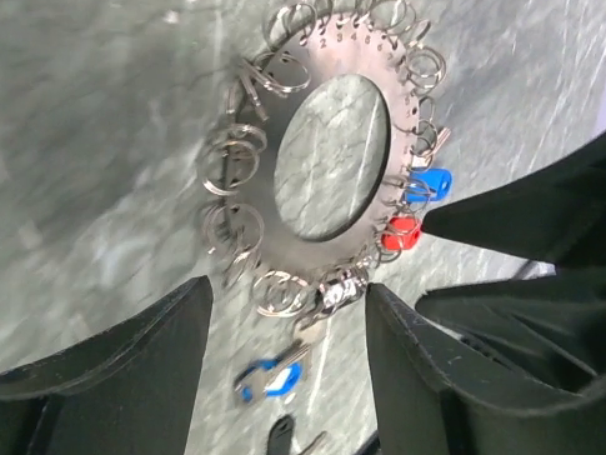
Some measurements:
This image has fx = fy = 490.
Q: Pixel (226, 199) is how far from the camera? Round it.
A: roughly 21 centimeters
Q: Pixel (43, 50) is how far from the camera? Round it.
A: roughly 14 centimeters
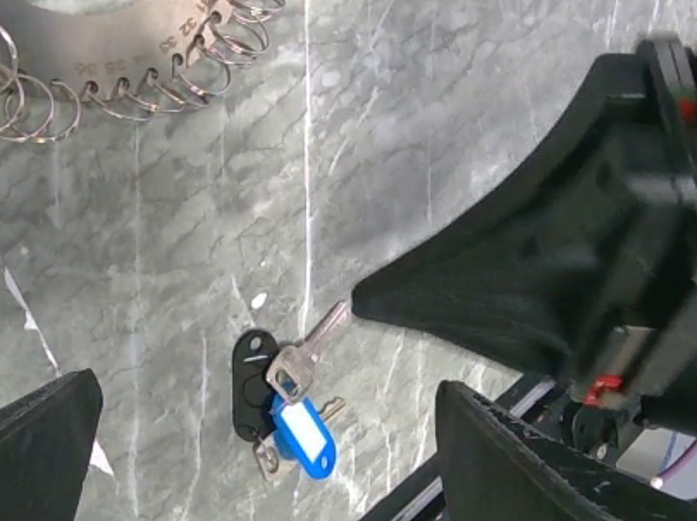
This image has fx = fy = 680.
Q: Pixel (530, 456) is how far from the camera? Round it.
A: roughly 10 centimeters
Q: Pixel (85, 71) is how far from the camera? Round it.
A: roughly 22 centimeters
